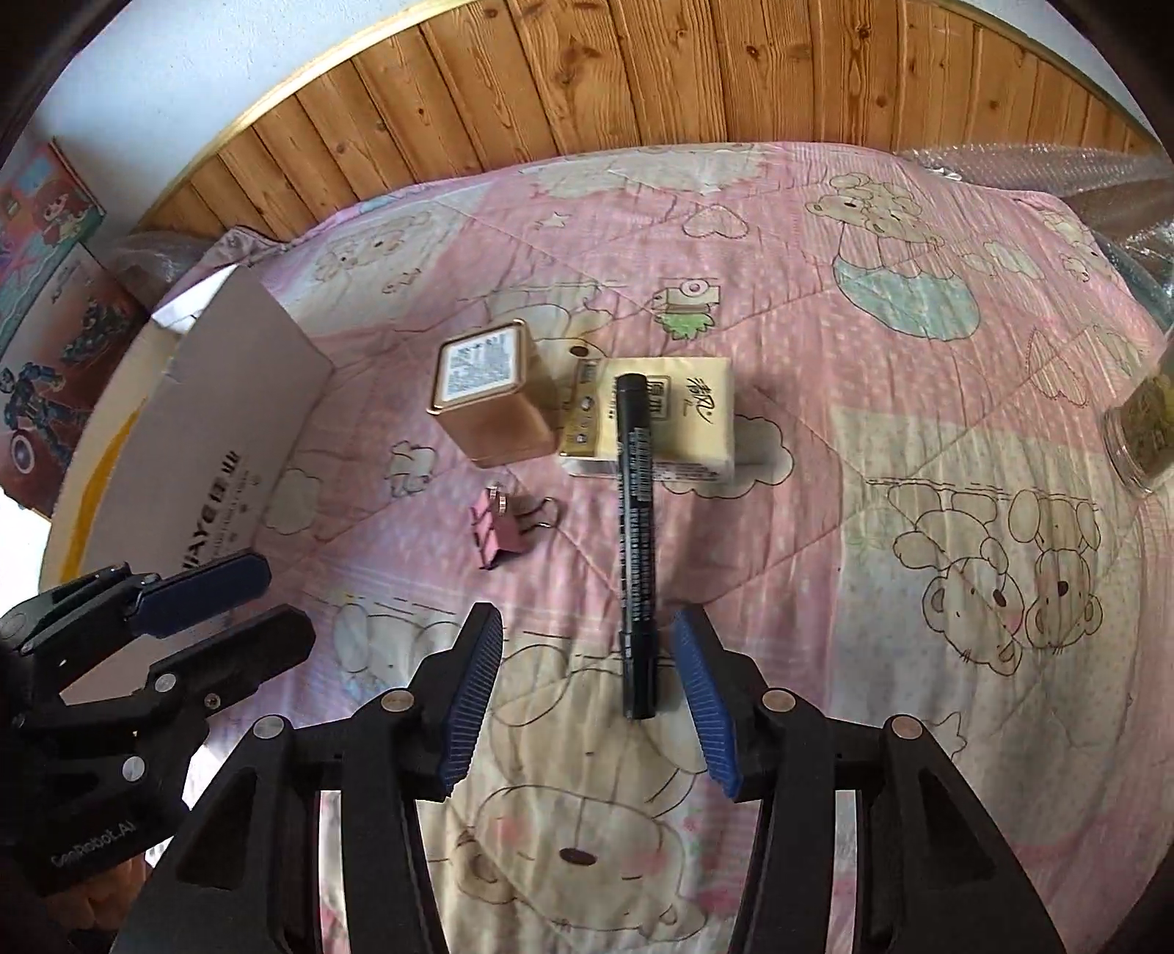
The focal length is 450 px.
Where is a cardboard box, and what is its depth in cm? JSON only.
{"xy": [197, 465], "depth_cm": 19.7}
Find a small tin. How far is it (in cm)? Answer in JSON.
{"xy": [495, 398], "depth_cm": 18.3}
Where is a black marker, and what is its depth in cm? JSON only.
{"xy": [633, 422], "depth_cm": 17.4}
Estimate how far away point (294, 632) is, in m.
0.10
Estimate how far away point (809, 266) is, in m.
0.24
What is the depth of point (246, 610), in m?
0.23
